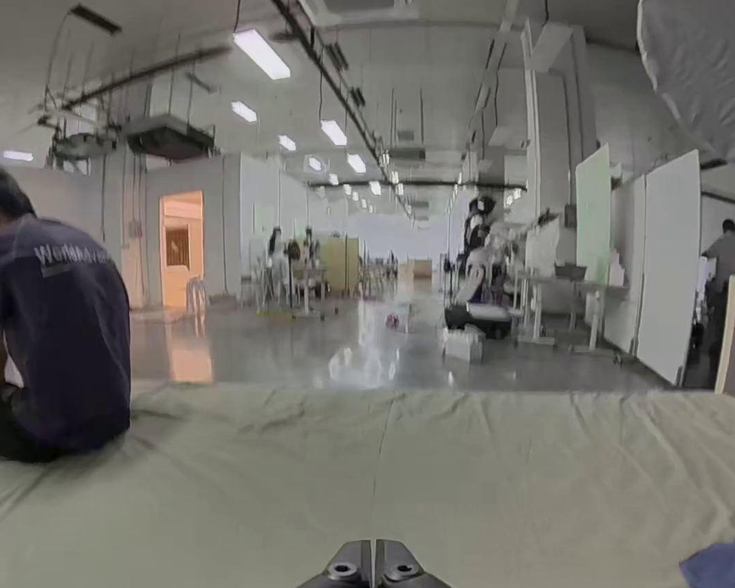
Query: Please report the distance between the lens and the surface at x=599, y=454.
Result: roughly 615 millimetres
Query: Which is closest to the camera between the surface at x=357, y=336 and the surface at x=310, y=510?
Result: the surface at x=310, y=510
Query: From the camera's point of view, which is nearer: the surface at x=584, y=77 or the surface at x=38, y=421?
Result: the surface at x=38, y=421
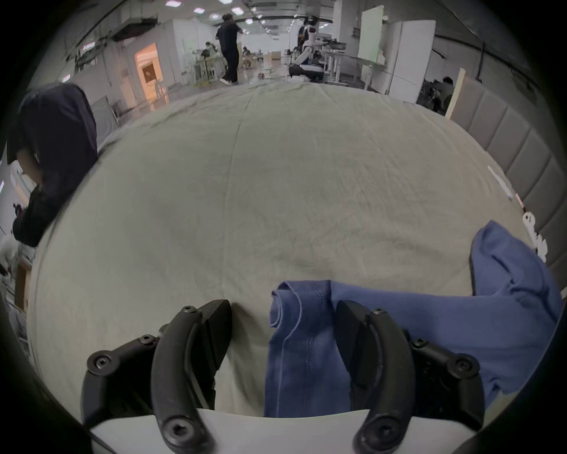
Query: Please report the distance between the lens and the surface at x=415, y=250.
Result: roughly 118 millimetres
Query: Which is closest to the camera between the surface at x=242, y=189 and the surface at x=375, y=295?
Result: the surface at x=375, y=295
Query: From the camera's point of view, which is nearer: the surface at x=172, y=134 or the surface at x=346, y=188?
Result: the surface at x=346, y=188
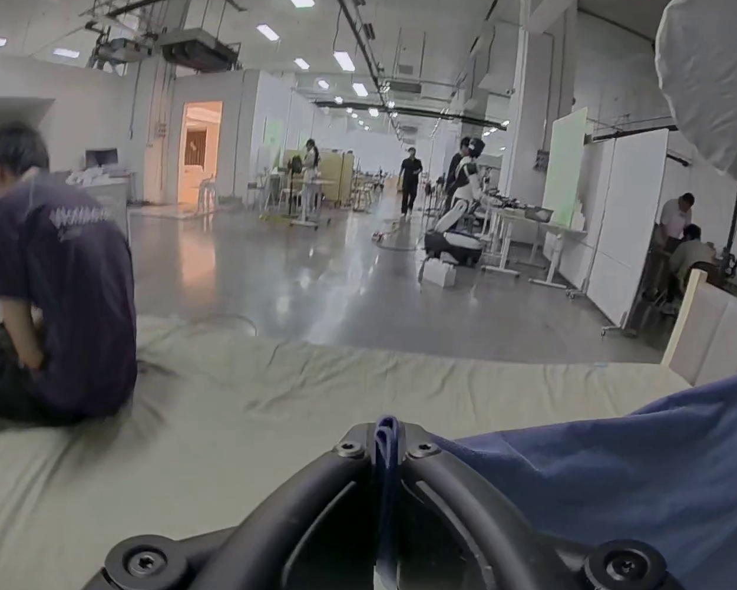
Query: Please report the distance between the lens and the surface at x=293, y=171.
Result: roughly 5965 millimetres
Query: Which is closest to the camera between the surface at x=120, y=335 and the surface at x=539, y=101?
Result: the surface at x=120, y=335
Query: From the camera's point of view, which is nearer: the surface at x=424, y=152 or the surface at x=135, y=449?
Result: the surface at x=135, y=449
